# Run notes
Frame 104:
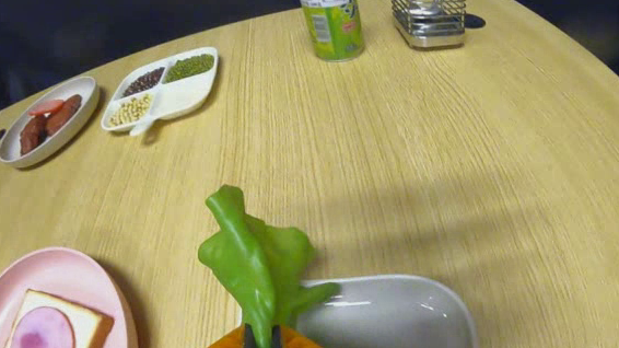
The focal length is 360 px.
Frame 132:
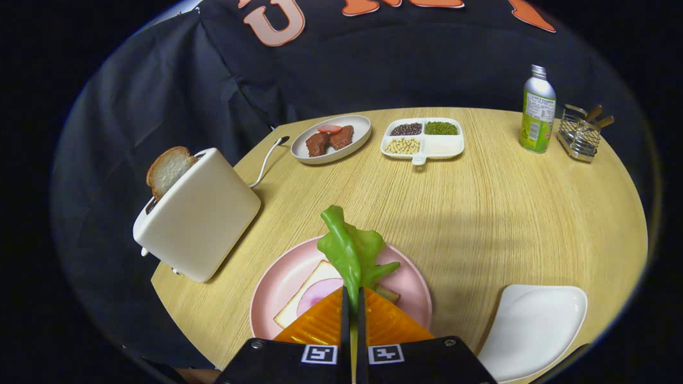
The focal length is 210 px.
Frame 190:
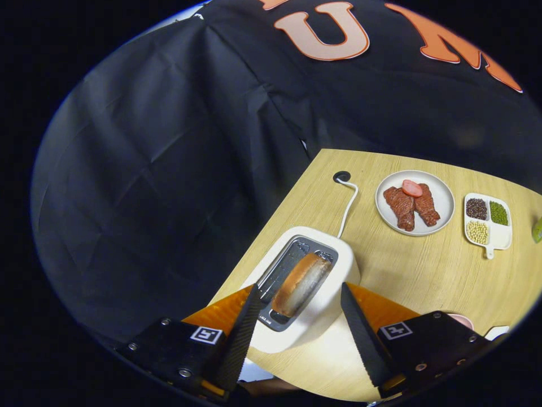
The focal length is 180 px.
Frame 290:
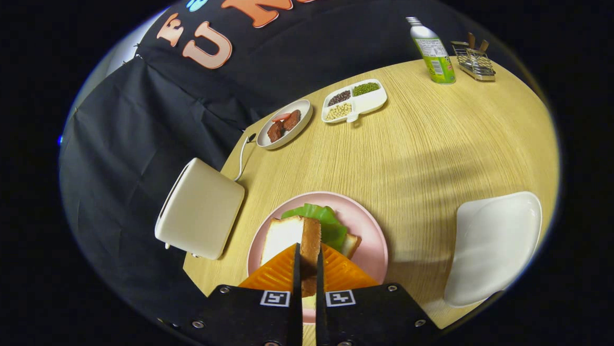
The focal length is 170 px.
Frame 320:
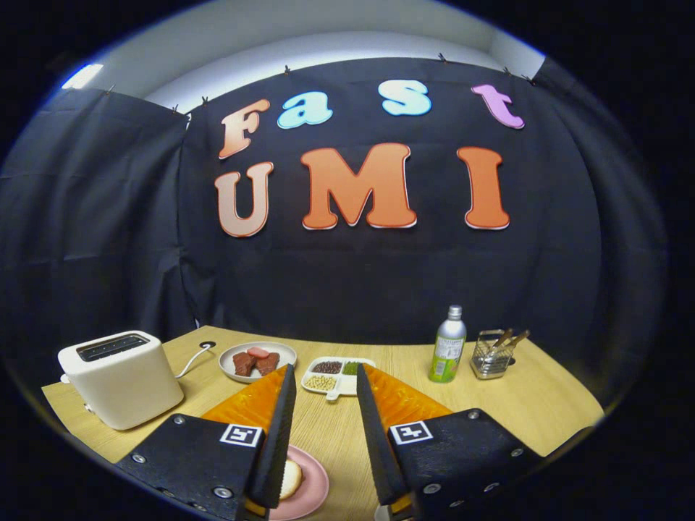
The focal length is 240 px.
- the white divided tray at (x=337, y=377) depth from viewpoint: 43 centimeters
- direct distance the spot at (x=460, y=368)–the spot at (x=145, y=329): 123 centimeters
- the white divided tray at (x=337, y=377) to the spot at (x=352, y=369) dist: 5 centimeters
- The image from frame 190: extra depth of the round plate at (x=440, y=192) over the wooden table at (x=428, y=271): 7 centimeters
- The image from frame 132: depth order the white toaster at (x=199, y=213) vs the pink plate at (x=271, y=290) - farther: the white toaster
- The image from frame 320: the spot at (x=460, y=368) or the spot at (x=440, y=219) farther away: the spot at (x=440, y=219)
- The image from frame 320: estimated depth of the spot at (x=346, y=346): 62 centimeters
